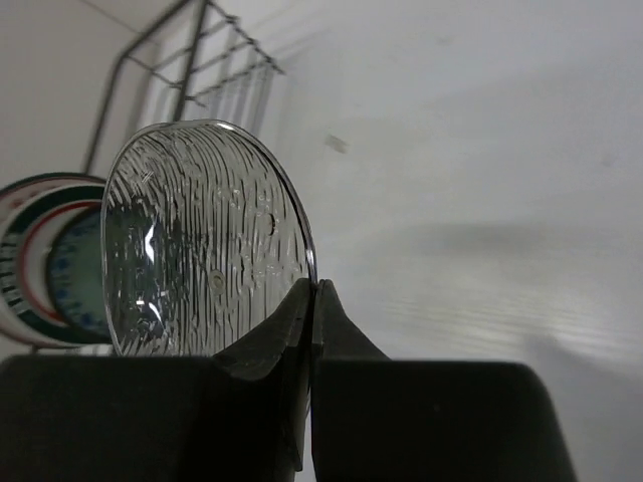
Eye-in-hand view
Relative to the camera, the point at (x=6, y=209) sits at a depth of 0.416 metres.
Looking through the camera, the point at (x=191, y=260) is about 0.181 metres away.
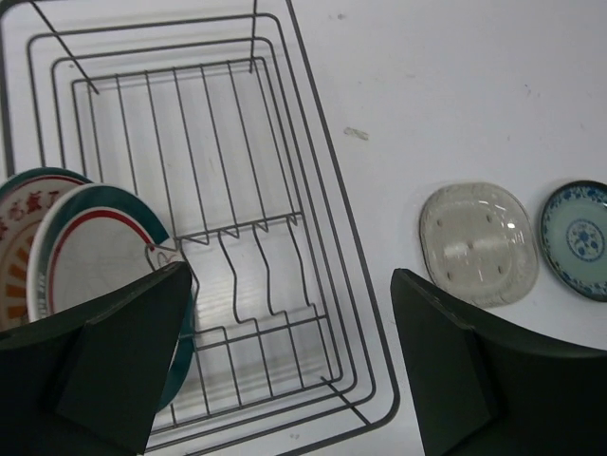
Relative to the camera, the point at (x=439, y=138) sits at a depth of 0.465 metres.
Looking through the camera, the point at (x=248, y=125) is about 0.432 metres away.
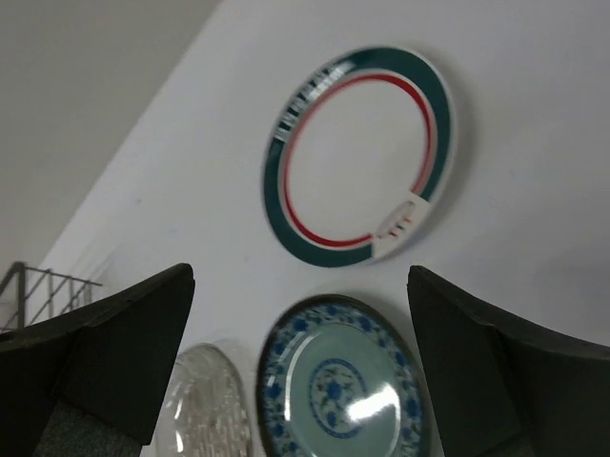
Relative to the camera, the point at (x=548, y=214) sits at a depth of 0.210 metres.
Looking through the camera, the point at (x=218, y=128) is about 0.448 metres away.
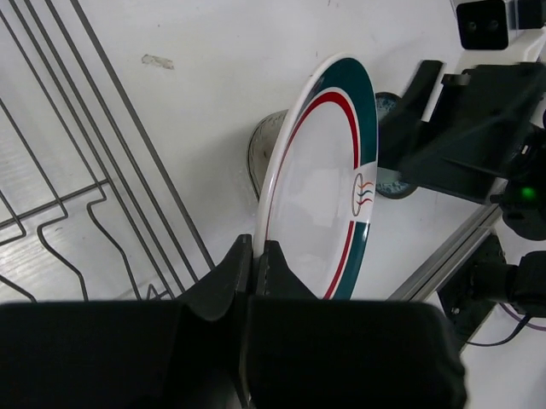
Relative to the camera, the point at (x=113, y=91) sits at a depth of 0.305 metres.
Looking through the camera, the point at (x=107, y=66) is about 0.304 metres away.
